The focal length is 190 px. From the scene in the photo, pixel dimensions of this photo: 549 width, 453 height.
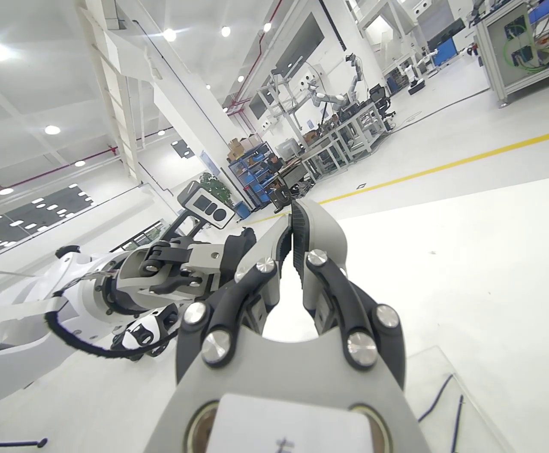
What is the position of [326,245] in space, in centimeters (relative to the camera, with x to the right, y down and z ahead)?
(1.8, 1.7, 9.8)

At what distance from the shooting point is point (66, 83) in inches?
150.36

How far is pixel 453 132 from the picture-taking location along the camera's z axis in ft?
7.97

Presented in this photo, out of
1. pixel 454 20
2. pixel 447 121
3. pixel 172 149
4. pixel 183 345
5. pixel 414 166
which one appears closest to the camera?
pixel 183 345

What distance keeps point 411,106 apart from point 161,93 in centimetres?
543.1

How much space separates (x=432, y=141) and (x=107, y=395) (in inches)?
189.00

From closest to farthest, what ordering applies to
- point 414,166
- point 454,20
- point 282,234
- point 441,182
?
point 282,234 < point 441,182 < point 414,166 < point 454,20

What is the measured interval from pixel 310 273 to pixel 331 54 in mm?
6837

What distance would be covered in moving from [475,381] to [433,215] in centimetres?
31.3

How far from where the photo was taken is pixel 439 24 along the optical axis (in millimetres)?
4777

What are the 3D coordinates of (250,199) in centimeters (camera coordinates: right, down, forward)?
(-100.7, -31.8, 480.1)

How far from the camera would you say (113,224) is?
229.15 inches

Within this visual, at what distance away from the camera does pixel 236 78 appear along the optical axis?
5.95 meters

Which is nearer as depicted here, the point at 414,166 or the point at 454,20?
the point at 414,166

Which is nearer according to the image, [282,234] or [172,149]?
[282,234]

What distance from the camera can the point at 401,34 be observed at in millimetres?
4916

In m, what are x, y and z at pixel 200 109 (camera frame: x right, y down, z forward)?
(-1.915, -2.176, 4.052)

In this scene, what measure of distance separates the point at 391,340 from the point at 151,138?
7.78m

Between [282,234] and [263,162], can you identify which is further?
[263,162]

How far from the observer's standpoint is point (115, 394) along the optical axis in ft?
6.22

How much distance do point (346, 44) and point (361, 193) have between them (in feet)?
16.16

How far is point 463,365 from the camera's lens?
0.688 ft

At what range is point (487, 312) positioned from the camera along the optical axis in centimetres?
23.5
